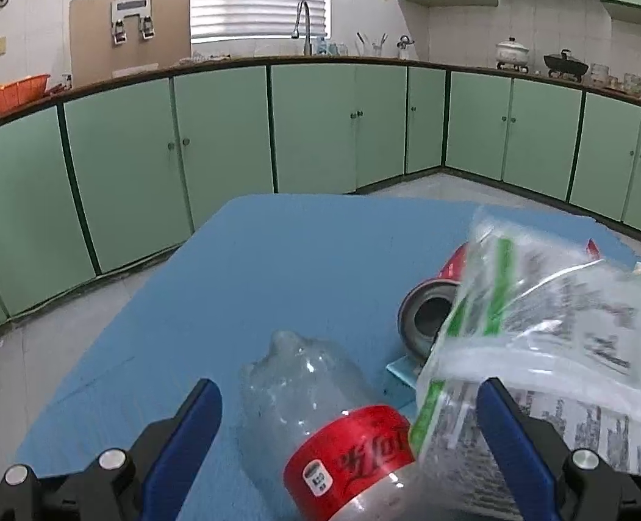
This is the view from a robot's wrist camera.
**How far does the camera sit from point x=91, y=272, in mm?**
1289 mm

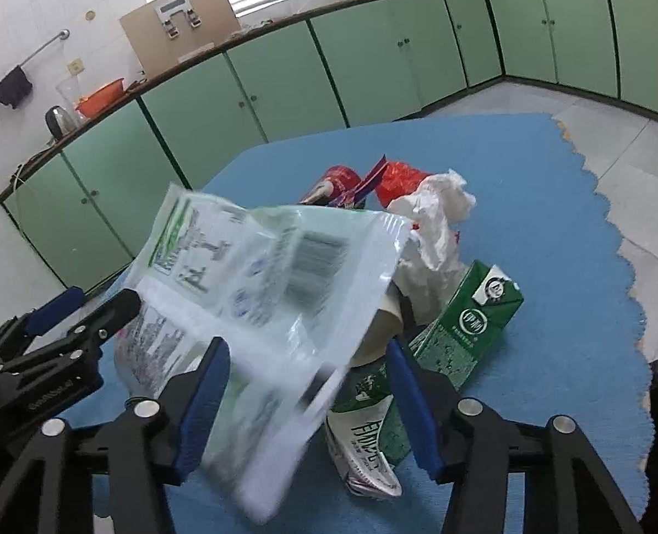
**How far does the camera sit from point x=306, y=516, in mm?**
141 mm

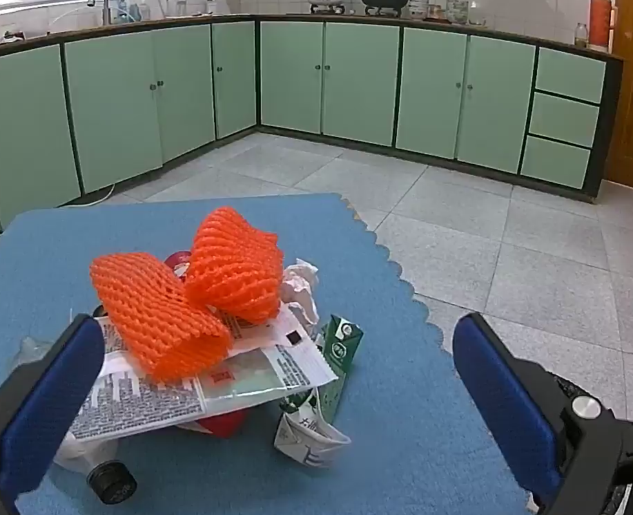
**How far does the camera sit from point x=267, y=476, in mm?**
282 mm

